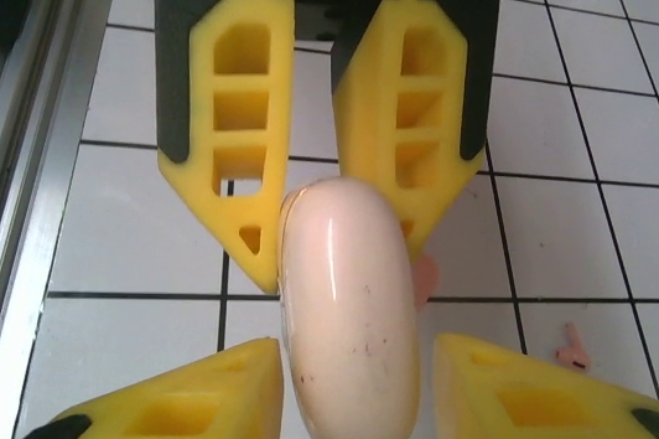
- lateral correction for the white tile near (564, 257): Right.
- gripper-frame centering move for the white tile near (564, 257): Right by 163 mm / down by 144 mm.
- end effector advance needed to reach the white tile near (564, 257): 238 mm.
